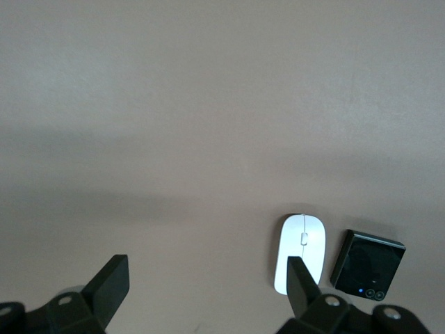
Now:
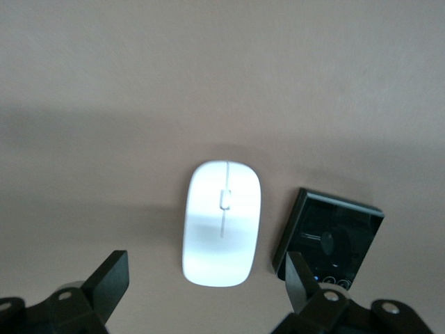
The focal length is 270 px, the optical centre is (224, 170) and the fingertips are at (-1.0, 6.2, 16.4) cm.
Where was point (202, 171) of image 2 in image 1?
[288, 222]
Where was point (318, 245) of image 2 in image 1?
[361, 268]
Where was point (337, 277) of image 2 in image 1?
[376, 290]
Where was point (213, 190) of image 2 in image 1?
[296, 233]
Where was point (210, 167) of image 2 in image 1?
[293, 219]
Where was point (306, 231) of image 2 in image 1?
[353, 258]
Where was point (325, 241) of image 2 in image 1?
[366, 265]
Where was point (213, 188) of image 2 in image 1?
[296, 232]
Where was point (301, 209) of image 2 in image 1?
[350, 244]
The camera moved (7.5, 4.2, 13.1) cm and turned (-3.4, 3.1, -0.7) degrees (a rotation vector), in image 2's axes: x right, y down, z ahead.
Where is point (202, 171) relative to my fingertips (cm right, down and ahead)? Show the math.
In image 1: (288, 222)
Lens distortion: small
With the camera's turn undone = (288, 222) rotated by (3.4, -3.1, 0.7) degrees = (272, 206)
Disparity in x = 272 − 202 = 70 px
Pixels from centre = 272 − 224 = 48 px
Depth = (focal length × move right − pixels from centre × move ahead) / disparity = (270 × 7.5 − 48 × 13.1) / 70 = (2025 − 628.8) / 70 = 1396.2 / 70 = 19.9 cm
Right of the camera = (x − centre x) × depth / focal length = (202 − 224) × 19.9 / 270 = -1.6 cm
Down from the camera = (y − centre y) × depth / focal length = (171 − 170) × 19.9 / 270 = 0.1 cm
From the fingertips = (right, down, depth) − fingertips = (-1.6, 0.1, 19.9) − (-1.0, 6.2, 16.4) = (-0.6, -6.1, 3.5) cm
Between the fingers? no
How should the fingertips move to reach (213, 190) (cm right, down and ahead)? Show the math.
In image 1: (296, 233)
Lens distortion: small
With the camera's turn undone = (296, 233) rotated by (3.4, -3.1, 0.7) degrees = (279, 216)
Disparity in x = 279 − 213 = 66 px
Pixels from centre = 279 − 224 = 55 px
Depth = (focal length × move right − pixels from centre × move ahead) / disparity = (270 × 7.5 − 55 × 13.1) / 66 = (2025 − 720.5) / 66 = 1304.5 / 66 = 19.8 cm
Right of the camera = (x − centre x) × depth / focal length = (213 − 224) × 19.8 / 270 = -0.8 cm
Down from the camera = (y − centre y) × depth / focal length = (190 − 170) × 19.8 / 270 = 1.5 cm
From the fingertips = (right, down, depth) − fingertips = (-0.8, 1.5, 19.8) − (-1.0, 6.2, 16.4) = (0.2, -4.7, 3.4) cm
Between the fingers? no
